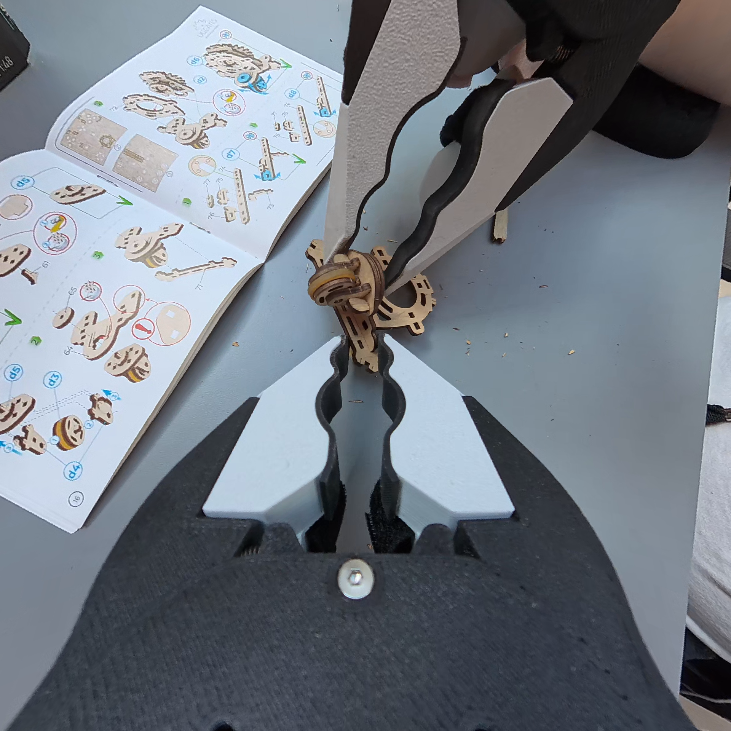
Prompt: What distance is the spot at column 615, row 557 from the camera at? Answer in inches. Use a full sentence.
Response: The camera sees the spot at column 615, row 557 at a depth of 6.1 in.

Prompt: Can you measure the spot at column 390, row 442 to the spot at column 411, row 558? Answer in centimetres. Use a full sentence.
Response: The spot at column 390, row 442 and the spot at column 411, row 558 are 3.0 cm apart.

